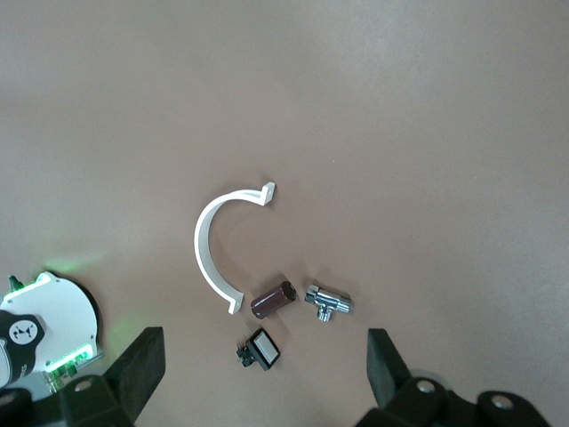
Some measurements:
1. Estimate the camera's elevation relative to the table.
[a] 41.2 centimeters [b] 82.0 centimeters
a
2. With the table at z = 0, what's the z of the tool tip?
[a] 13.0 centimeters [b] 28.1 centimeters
b
